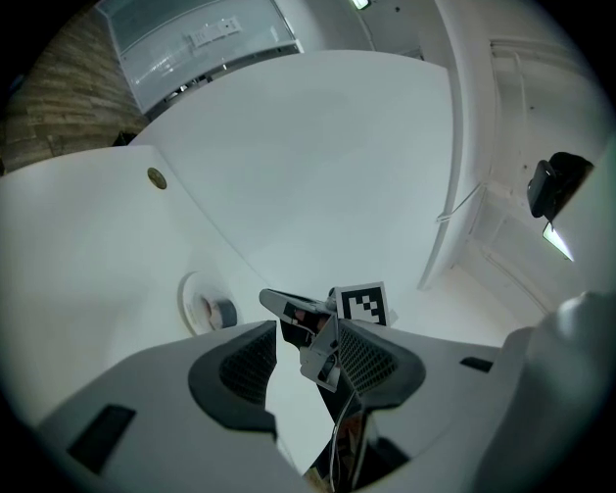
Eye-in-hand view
From the camera's viewpoint, is the plate near (x=191, y=288) closer in than pixel (x=220, y=278)? Return a boolean.
true

I want to know how far pixel (x=430, y=146) is from the camera.
19.9 inches

From where this photo was taken, how far away is pixel (x=270, y=269)?
24.3 inches

